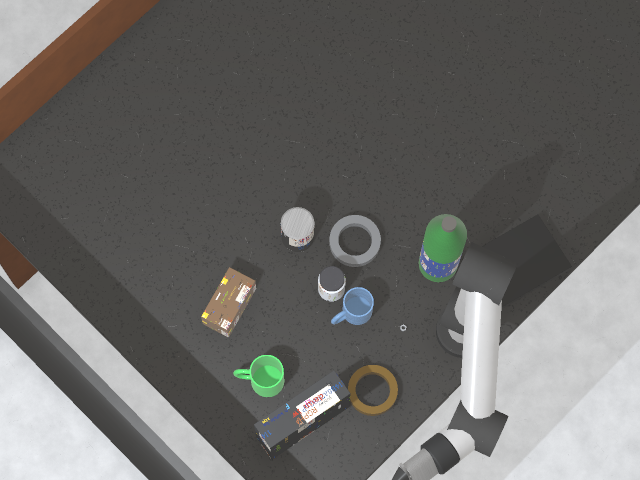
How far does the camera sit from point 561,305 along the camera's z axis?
15.384 ft

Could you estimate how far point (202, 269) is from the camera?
3.760 meters

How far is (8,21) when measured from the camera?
16.137ft

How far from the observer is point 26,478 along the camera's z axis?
454.5cm

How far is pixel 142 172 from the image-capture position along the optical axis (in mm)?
3823

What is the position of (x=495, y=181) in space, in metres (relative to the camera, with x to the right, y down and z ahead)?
(0.399, -0.133, 3.822)

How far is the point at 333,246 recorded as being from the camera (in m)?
3.752

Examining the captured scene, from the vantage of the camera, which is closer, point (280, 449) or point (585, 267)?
point (280, 449)

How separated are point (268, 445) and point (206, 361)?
301 mm

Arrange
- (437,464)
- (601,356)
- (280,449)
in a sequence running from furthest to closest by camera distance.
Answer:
(601,356) > (280,449) > (437,464)

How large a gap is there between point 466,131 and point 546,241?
0.320 metres

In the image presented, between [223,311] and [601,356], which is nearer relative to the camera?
[223,311]

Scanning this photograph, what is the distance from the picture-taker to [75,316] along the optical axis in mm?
4672

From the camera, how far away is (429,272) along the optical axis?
3.702 meters

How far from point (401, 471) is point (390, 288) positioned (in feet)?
1.894

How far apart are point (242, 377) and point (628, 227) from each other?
5.075 feet

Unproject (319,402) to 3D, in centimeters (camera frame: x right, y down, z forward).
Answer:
(-0.1, 34.0, 351.5)
